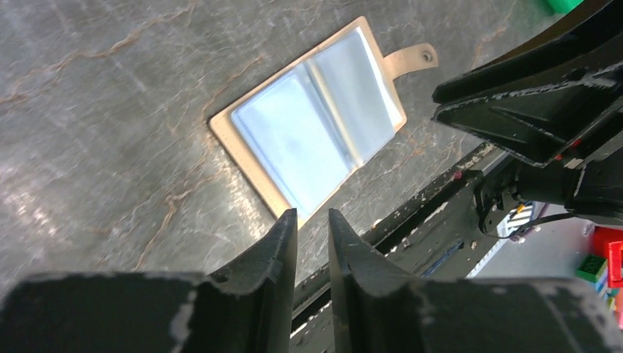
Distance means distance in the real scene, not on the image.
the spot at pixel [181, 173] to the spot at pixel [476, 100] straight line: 19.4 cm
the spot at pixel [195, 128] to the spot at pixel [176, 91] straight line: 2.4 cm
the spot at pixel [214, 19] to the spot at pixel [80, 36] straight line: 7.3 cm
